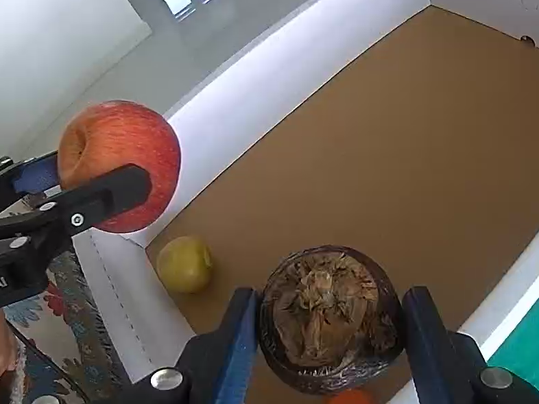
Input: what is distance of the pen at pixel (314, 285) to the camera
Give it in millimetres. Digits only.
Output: Not in frame.
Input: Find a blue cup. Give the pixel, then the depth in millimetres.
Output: Not in frame.
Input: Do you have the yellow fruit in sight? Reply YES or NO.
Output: YES.
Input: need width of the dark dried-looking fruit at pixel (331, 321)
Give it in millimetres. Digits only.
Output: 37
